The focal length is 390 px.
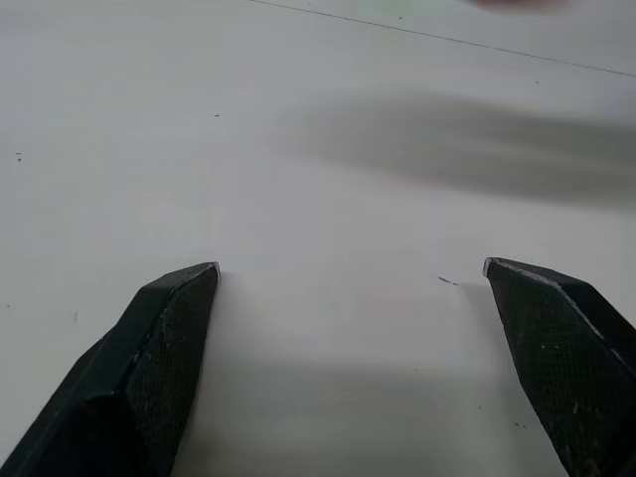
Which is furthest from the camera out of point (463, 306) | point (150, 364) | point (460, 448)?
point (463, 306)

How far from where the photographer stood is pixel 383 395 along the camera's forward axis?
92mm

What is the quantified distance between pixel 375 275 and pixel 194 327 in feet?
0.179

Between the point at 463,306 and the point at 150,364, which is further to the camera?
the point at 463,306

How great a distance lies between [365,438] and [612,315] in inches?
2.12

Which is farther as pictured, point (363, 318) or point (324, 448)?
point (363, 318)

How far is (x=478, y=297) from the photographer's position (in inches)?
4.42

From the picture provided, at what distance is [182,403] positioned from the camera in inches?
2.97

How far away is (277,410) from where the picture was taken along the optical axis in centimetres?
8.7

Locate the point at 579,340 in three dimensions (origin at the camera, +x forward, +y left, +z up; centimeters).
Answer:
(6.7, -4.6, -1.8)

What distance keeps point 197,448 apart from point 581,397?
0.073m

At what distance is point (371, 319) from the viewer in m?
0.105

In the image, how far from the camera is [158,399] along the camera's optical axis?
0.216ft

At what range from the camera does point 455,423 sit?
88 millimetres

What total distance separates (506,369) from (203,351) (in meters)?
0.075

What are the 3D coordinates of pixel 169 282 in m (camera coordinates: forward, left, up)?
(0.080, 0.030, -0.009)

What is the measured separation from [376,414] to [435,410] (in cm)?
1.4

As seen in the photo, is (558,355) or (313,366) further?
(313,366)

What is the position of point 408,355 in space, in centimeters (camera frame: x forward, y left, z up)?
(9.9, -2.4, -2.9)

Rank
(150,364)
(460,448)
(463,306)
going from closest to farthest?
(150,364) < (460,448) < (463,306)

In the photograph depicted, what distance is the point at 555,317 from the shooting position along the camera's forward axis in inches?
2.89

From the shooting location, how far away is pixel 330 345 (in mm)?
99

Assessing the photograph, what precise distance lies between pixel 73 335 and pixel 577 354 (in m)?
0.107
